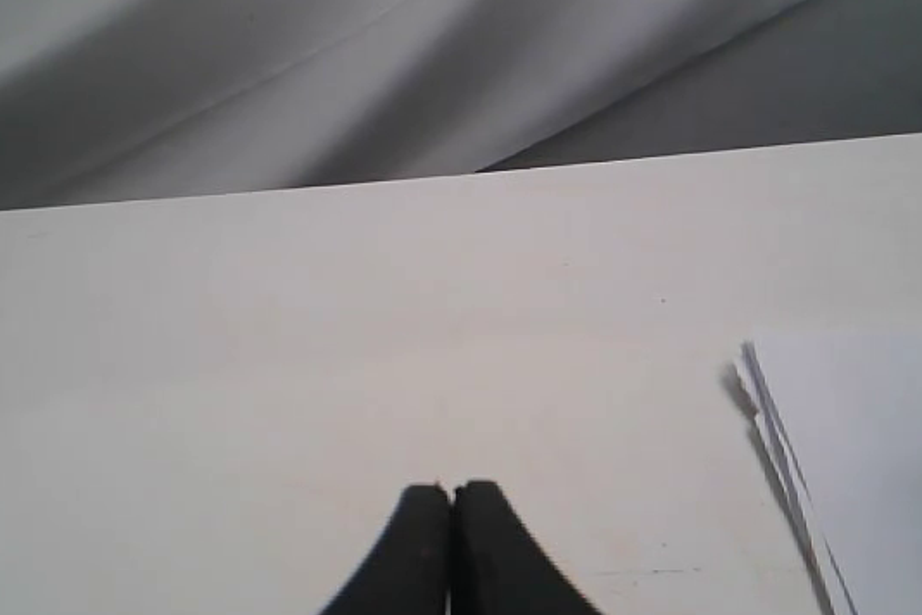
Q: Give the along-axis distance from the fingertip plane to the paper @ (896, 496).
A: Roughly 19.5 centimeters.
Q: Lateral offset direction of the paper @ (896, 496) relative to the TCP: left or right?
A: Right.
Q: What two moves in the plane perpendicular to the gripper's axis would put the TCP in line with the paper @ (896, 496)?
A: Right by 17.6 centimeters, down by 10.0 centimeters.
